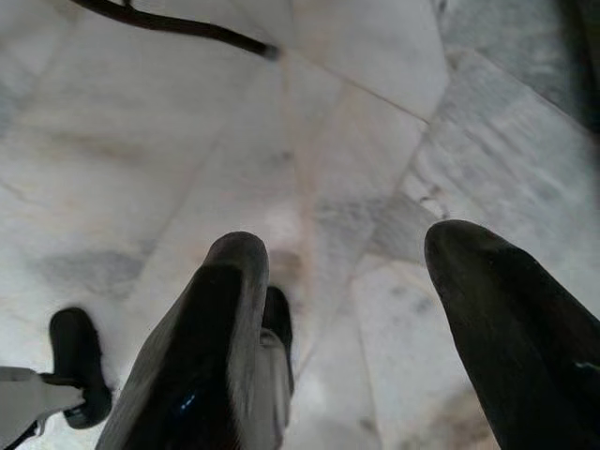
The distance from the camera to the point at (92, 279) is 64.9 centimeters.
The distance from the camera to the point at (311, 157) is 66.7 centimeters.
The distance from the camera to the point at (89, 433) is 63.4 centimeters.
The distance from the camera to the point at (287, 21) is 68.2 centimeters.
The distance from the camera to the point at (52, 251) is 65.1 centimeters.
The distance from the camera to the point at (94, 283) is 64.9 centimeters.
